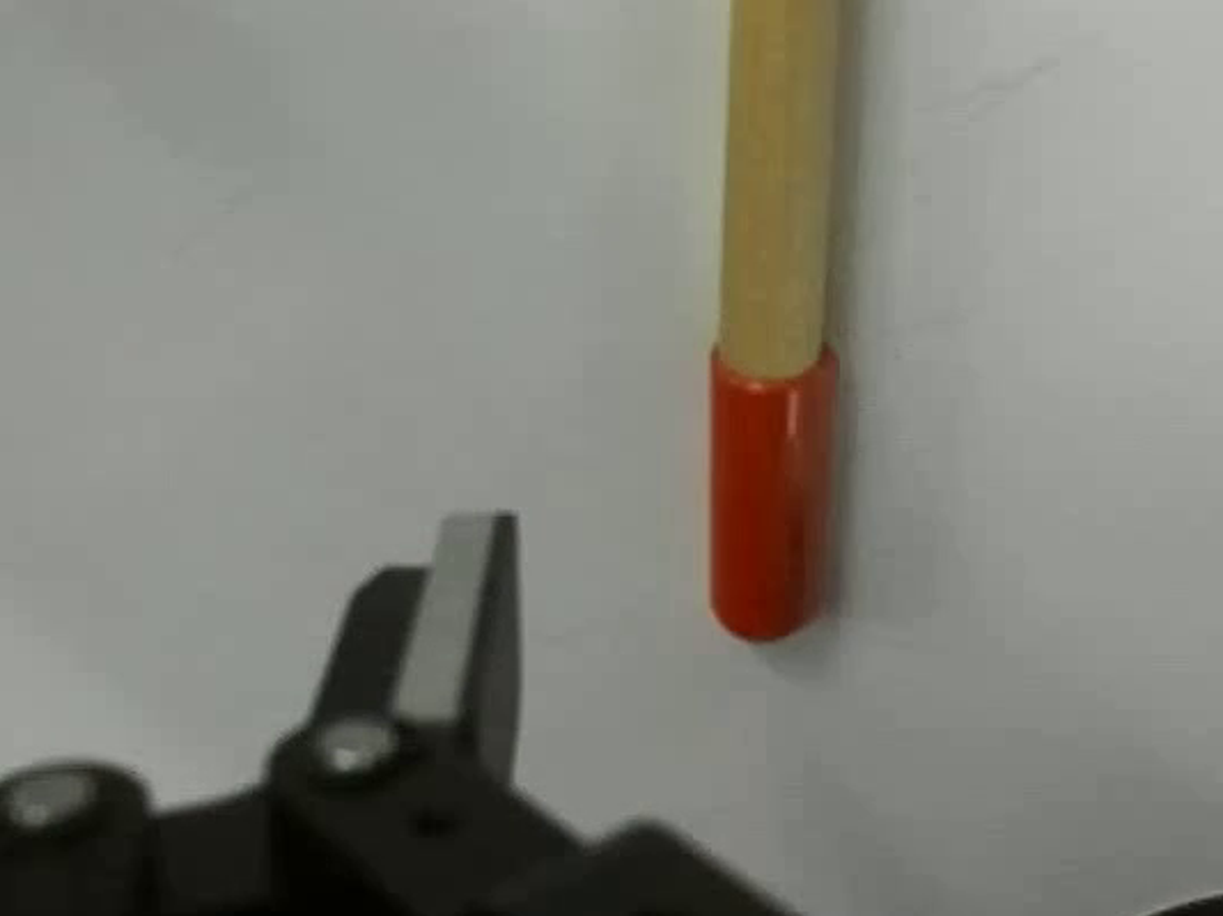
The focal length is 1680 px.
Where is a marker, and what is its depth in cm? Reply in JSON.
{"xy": [781, 83], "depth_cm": 19.4}
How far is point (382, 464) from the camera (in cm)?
24.6
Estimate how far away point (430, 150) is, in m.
0.216
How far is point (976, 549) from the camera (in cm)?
24.1
